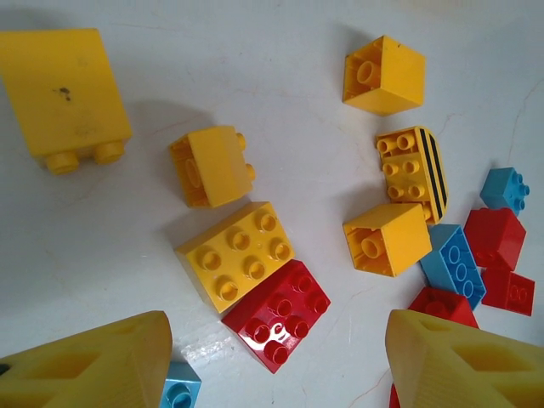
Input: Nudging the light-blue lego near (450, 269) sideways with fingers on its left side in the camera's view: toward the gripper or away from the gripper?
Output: away from the gripper
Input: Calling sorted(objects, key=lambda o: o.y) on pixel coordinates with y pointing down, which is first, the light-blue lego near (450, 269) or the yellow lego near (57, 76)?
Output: the yellow lego
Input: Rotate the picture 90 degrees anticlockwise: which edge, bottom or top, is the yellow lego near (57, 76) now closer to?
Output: bottom
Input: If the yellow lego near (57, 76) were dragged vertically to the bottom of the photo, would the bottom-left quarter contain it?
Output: yes
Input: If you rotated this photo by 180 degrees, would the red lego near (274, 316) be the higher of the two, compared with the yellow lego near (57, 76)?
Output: yes
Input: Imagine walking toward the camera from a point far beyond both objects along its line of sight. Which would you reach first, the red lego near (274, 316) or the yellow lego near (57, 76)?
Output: the red lego
